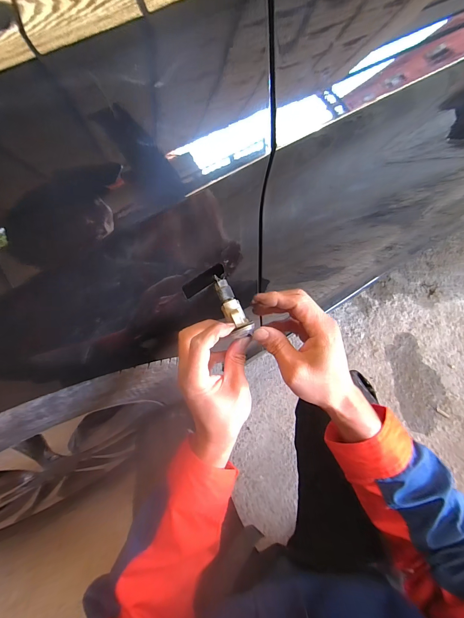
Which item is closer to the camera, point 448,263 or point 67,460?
point 67,460

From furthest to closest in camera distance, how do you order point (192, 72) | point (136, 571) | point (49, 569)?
1. point (49, 569)
2. point (192, 72)
3. point (136, 571)

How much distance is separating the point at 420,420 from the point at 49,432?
0.978 m

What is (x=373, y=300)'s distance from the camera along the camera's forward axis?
1.108 m

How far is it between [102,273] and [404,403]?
98.8 cm

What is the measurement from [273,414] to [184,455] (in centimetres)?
63.1

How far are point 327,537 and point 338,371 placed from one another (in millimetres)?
346

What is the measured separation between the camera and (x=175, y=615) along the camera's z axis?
293 mm

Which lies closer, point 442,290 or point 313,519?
point 313,519

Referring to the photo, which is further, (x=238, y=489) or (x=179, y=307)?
(x=238, y=489)

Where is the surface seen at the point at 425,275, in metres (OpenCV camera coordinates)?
(0.778, -0.134, 1.160)

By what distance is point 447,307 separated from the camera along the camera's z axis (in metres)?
1.081

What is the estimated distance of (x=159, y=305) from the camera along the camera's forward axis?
0.364 meters

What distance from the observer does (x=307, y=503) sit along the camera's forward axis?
1.656 feet

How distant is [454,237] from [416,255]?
24.3cm

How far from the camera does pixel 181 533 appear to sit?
0.991 ft

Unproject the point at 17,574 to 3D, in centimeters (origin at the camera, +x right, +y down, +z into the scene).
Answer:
(-54.2, 67.3, 72.9)

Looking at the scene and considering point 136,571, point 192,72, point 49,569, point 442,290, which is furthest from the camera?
point 442,290

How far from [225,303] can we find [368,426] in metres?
0.209

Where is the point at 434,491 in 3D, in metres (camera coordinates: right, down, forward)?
(0.225, 0.203, 0.320)

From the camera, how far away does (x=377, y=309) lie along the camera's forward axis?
1086mm

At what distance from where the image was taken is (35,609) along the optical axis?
0.702 metres

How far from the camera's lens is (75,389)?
1.267ft
